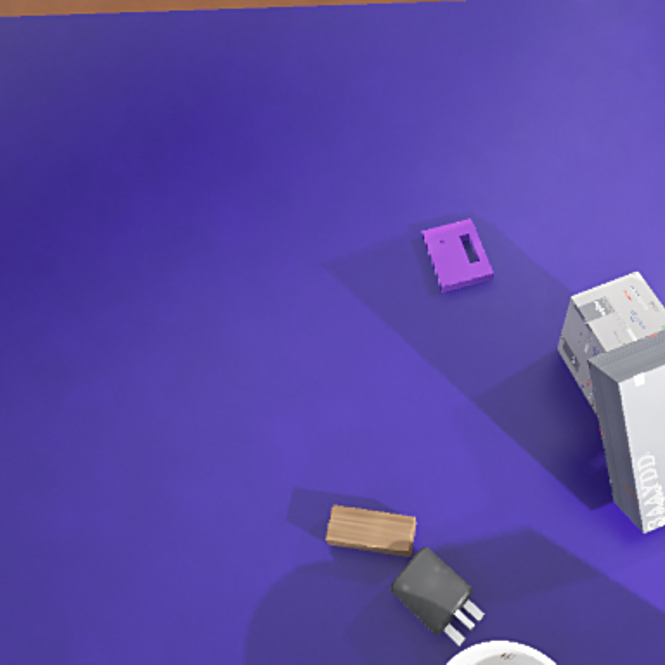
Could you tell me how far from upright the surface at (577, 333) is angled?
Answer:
0°.
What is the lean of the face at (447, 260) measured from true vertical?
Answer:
90°.
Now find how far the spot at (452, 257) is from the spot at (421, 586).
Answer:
30.9 cm.
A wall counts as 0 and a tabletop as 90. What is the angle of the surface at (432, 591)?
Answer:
90°.
